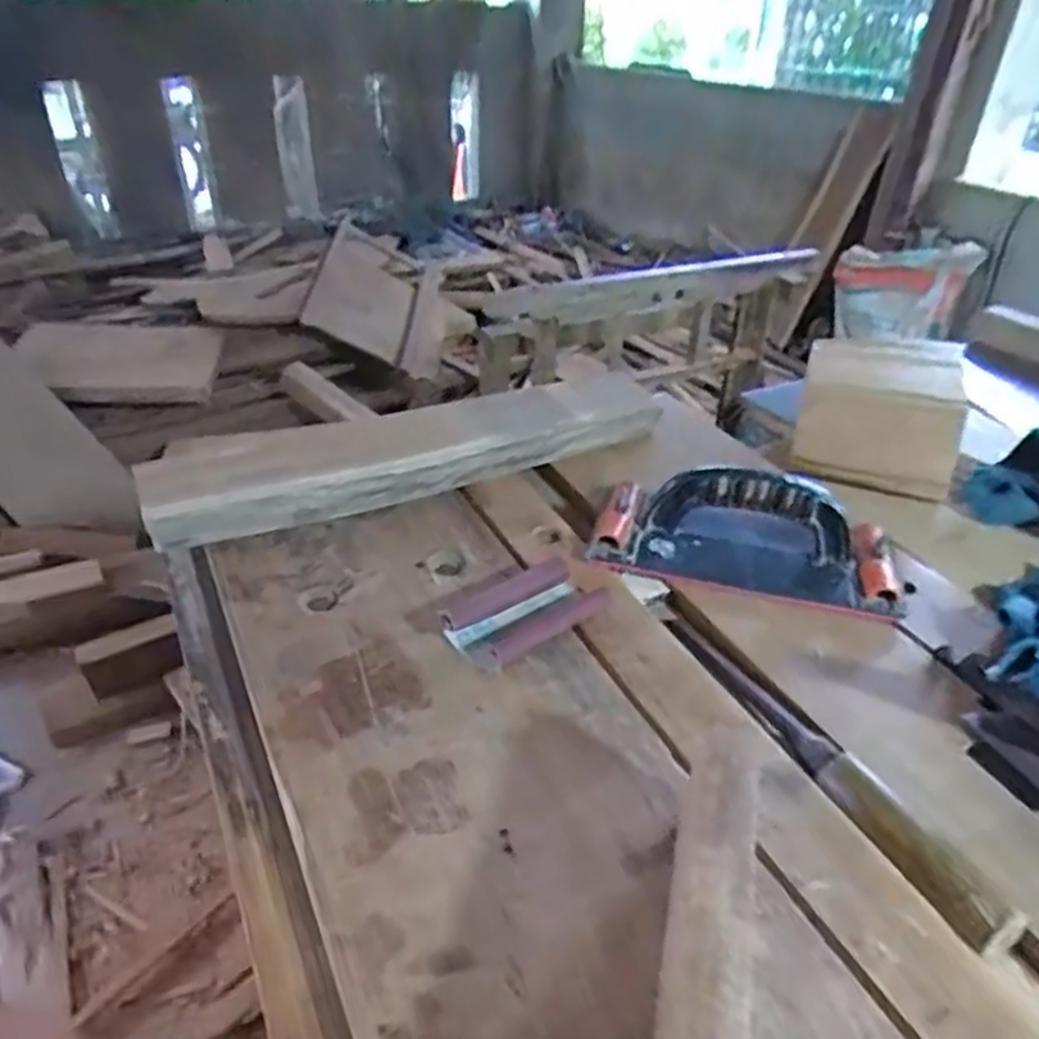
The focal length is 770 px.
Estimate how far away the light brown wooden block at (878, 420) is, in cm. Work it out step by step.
Edge pixels: (796, 420), (966, 420)
True span ≈ 16.4 cm
Span in the image = 966 − 796 = 170 px
Depth = focal length × true span ÷ span in the image = 770 × 16.4 ÷ 170 = 74.3 cm
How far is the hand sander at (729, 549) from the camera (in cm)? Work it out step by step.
Edge pixels: (593, 533), (913, 590)
True span ≈ 23.9 cm
Span in the image = √((913 − 593)² + (590 − 533)²) = 325 px
Depth = focal length × true span ÷ span in the image = 770 × 23.9 ÷ 325 = 56.6 cm
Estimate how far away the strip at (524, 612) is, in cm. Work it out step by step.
Edge pixels: (451, 645), (571, 575)
True span ≈ 9.2 cm
Span in the image = √((571 − 451)² + (645 − 575)²) = 139 px
Depth = focal length × true span ÷ span in the image = 770 × 9.2 ÷ 139 = 51.0 cm
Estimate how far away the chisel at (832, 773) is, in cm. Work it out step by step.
Edge pixels: (683, 618), (1037, 972)
True span ≈ 28.4 cm
Span in the image = √((1037 − 683)² + (972 − 618)²) = 501 px
Depth = focal length × true span ÷ span in the image = 770 × 28.4 ÷ 501 = 43.6 cm
